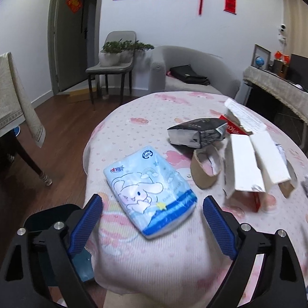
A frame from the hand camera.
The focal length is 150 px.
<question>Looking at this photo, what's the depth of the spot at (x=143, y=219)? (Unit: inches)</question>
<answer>3.9 in</answer>
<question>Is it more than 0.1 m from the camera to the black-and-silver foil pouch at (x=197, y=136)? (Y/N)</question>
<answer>Y</answer>
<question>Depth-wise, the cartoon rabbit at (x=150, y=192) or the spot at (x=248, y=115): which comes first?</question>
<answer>the cartoon rabbit at (x=150, y=192)</answer>
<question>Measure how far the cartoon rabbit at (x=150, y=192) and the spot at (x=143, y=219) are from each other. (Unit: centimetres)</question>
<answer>2.4 cm</answer>
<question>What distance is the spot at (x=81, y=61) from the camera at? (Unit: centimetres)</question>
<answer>204.6 cm</answer>
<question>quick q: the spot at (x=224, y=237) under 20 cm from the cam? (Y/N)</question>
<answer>Y</answer>
